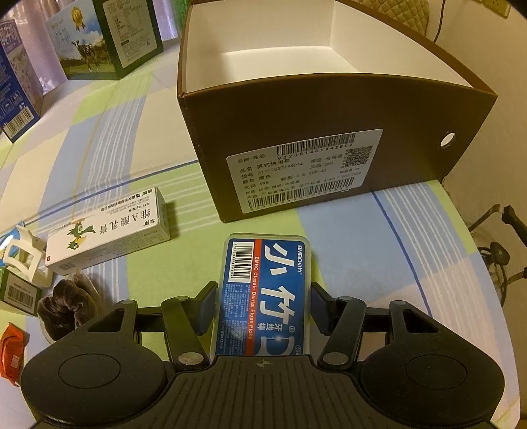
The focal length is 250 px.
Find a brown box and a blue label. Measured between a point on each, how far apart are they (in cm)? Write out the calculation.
Brown box: pixel (306, 102), depth ≈ 11.1 cm
Blue label: pixel (262, 306), depth ≈ 12.4 cm
Offset in the image plane ≈ 10.6 cm
Depth offset = 12.4 - 11.1 = 1.3 cm
Total distance = √(offset in the image plane² + depth offset²) = √(10.6² + 1.3²) = 10.7 cm
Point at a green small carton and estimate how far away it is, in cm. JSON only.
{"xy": [114, 52], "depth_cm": 29.7}
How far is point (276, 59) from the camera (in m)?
0.336
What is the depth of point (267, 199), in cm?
18.1
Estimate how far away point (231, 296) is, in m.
0.127
